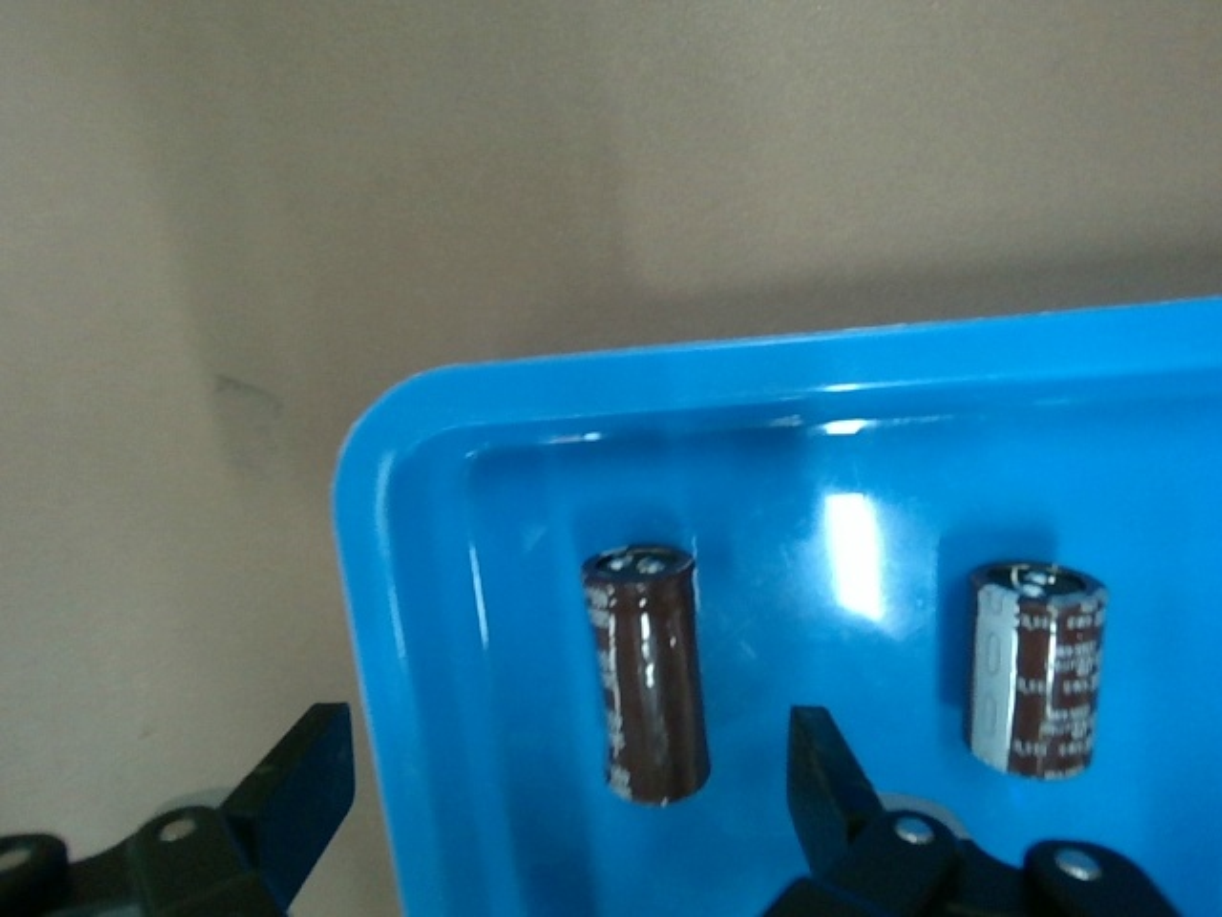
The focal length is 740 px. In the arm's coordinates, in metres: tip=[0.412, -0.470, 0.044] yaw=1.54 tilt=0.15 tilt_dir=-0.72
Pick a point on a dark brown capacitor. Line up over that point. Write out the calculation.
Dark brown capacitor: pixel (648, 671)
Spot straight below the gripper: (597, 649)
Offset right in the picture ~ 0.016 m
Offset up in the picture ~ 0.008 m (measured in the arm's xy plane; from this camera angle, the point appears below the landing spot)
Picture right, in the arm's axes = (cos(yaw), sin(yaw)) = (cos(1.54), sin(1.54)) = (0.031, 1.000)
Picture up, in the arm's axes = (-sin(yaw), cos(yaw)) = (-1.000, 0.031)
Move = offset right * picture right + offset up * picture up = 0.016 * (0.031, 1.000) + 0.008 * (-1.000, 0.031) = (-0.008, 0.016) m
Target = tip + move = (0.412, -0.470) + (-0.008, 0.016) = (0.404, -0.454) m
Length of the move = sqrt((-0.008)**2 + 0.016**2) = 0.018 m
Lined up before the move (within 0.02 m)? 0.018 < 0.02, so yes
